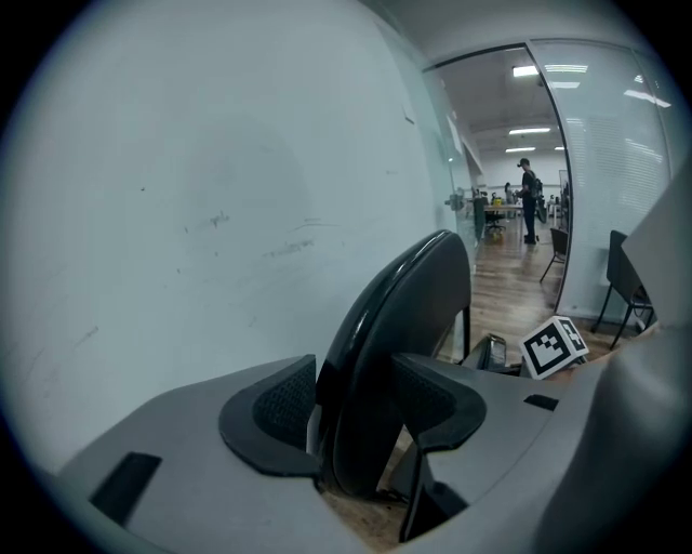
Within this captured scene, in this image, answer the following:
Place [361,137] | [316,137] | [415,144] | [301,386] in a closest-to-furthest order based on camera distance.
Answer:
[301,386]
[316,137]
[361,137]
[415,144]

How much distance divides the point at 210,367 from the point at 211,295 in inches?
4.86

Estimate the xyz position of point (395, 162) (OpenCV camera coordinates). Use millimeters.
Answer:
(157, -393, 485)

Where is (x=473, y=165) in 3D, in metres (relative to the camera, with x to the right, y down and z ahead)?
(3.339, -3.032, 3.274)

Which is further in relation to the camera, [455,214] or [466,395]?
[455,214]

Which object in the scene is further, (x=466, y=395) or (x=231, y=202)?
(x=231, y=202)

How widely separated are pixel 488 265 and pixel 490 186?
11.200 feet

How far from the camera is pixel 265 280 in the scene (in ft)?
0.864

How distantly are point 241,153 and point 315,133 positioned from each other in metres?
0.168

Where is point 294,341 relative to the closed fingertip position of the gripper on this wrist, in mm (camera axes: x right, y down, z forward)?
(-119, 77, 200)

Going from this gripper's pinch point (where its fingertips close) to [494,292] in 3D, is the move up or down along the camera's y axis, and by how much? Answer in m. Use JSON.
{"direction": "down", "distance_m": 0.120}

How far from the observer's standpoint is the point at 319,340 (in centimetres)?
35.1

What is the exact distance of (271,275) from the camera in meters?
0.270

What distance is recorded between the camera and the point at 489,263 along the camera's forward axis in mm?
2085

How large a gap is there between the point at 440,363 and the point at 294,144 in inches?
15.30

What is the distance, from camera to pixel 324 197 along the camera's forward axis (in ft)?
1.065

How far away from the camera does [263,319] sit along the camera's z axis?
0.265m

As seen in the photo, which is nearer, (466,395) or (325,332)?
(466,395)

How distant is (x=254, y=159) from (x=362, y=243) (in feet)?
0.980

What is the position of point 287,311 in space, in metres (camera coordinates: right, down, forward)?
(-0.118, 0.065, 0.295)

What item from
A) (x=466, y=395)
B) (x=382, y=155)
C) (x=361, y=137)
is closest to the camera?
(x=466, y=395)

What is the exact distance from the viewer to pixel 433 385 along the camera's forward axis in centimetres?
5.8

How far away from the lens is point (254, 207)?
9.27 inches

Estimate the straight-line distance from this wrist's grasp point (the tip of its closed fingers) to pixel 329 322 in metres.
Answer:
0.266

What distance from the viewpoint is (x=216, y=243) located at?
0.205 metres

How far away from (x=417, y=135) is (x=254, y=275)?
885mm

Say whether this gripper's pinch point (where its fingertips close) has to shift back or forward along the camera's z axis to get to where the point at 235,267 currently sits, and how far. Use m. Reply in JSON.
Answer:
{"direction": "forward", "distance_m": 0.118}
